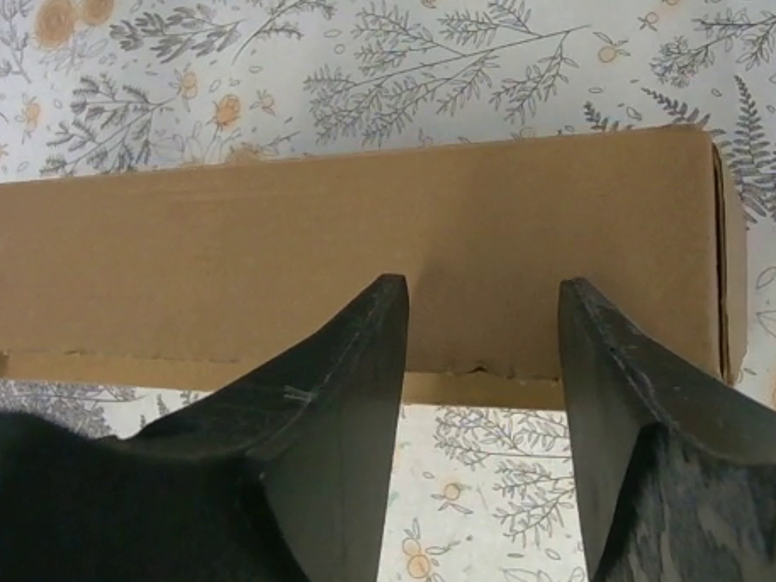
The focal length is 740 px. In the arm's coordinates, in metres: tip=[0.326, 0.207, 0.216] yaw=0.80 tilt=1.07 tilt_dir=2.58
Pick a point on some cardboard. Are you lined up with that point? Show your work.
Cardboard: at (146, 280)
Where the gripper would land, going straight down: (500, 297)
Gap right in the image ≈ -0.105 m
Gap up in the image ≈ 0.006 m
Image right, in the arm's axes = (cos(yaw), sin(yaw)) = (cos(0.80), sin(0.80)) = (0.697, 0.717)
Image up, in the arm's axes = (-sin(yaw), cos(yaw)) = (-0.717, 0.697)
Move = gap right · image right + gap up · image up = -0.105 · (0.697, 0.717) + 0.006 · (-0.717, 0.697) = (-0.077, -0.071) m
Goal = tip + move = (0.326, 0.207) + (-0.077, -0.071) = (0.249, 0.136) m
Length of the move = √((-0.077)² + (-0.071)²) = 0.105 m
Lined up (within 0.02 m)? 0.105 ≥ 0.02, so no
